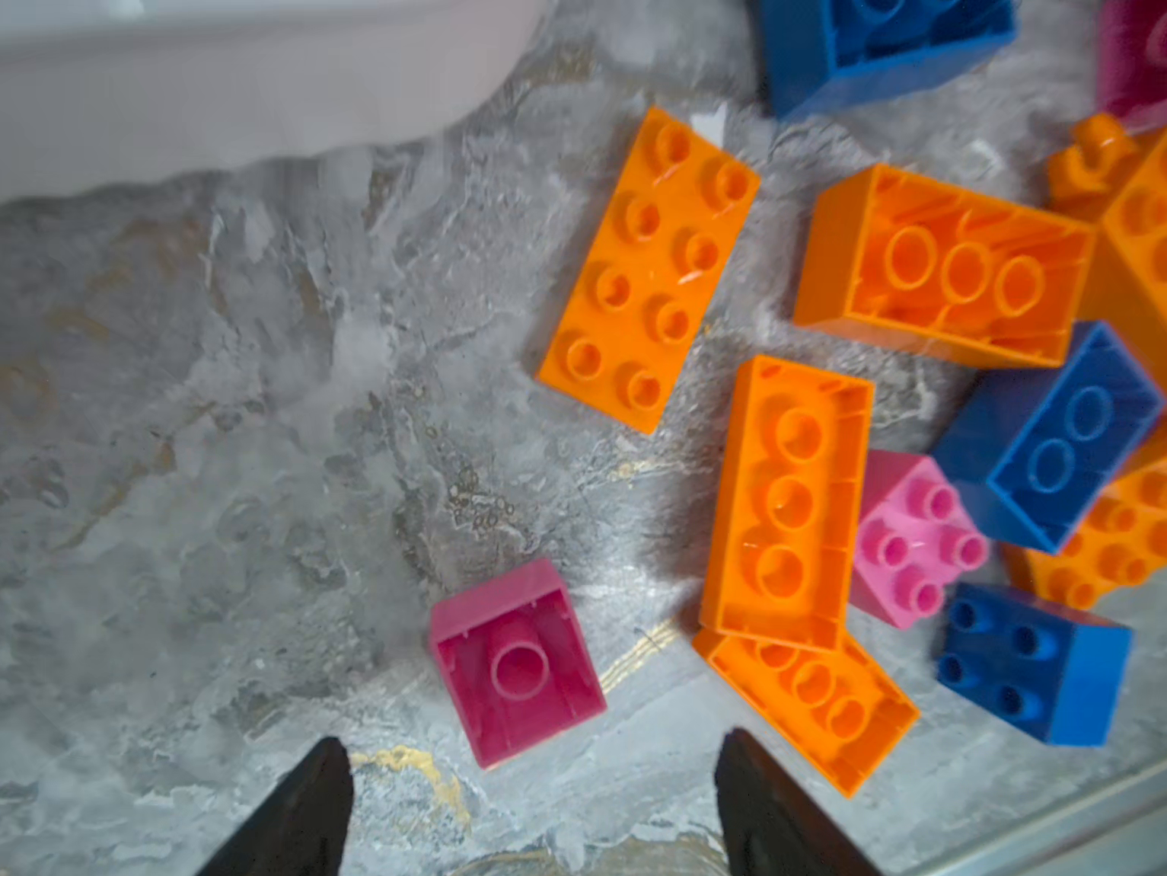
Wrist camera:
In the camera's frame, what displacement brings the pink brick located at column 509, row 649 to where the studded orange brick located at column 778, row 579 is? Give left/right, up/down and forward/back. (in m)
0.068 m to the right / 0.014 m up / 0.009 m forward
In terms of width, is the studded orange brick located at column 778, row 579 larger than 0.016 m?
Yes
